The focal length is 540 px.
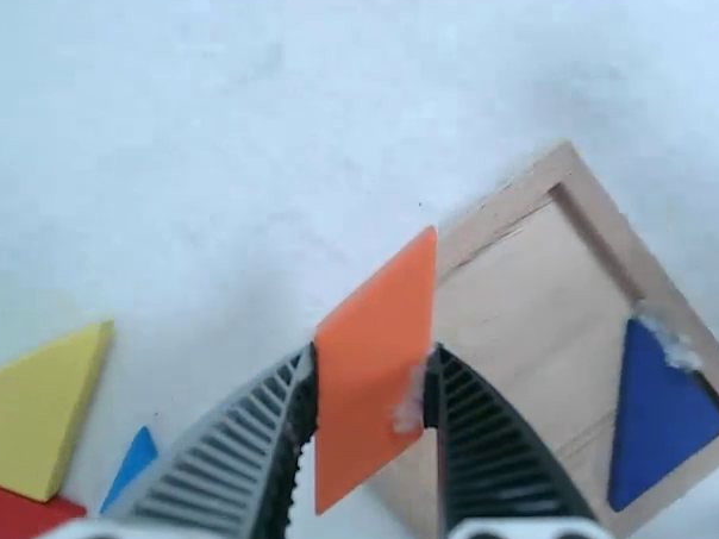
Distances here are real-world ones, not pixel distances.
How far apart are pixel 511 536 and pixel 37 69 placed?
19.4 cm

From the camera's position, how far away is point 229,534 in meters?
0.076

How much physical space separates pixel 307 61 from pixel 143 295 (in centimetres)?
9.7

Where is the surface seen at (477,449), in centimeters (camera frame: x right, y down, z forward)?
(2.0, 3.1, 9.3)

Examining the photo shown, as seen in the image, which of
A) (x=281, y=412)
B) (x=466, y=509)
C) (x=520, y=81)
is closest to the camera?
(x=466, y=509)

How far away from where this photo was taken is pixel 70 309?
188 mm

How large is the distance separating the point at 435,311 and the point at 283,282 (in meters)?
0.053

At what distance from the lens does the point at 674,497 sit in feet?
0.597

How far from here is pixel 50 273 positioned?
0.187 metres

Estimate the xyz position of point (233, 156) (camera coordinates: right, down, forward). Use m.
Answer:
(-0.042, -0.038, 0.180)

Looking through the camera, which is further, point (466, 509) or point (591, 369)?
point (591, 369)

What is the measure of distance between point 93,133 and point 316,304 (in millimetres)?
93

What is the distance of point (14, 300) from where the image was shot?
18.8cm

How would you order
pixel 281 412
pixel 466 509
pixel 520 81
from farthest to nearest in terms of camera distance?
1. pixel 520 81
2. pixel 281 412
3. pixel 466 509

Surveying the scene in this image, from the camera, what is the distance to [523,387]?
0.185 meters

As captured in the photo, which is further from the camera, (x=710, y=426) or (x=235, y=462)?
(x=710, y=426)

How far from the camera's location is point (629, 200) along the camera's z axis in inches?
6.99

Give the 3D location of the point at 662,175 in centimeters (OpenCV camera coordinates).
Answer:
(9.9, -3.1, 17.6)

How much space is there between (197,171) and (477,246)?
0.317 ft

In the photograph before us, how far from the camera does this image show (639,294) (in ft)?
0.578

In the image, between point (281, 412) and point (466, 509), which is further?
point (281, 412)

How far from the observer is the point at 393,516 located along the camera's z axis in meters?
0.194

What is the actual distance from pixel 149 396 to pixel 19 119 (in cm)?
10.3
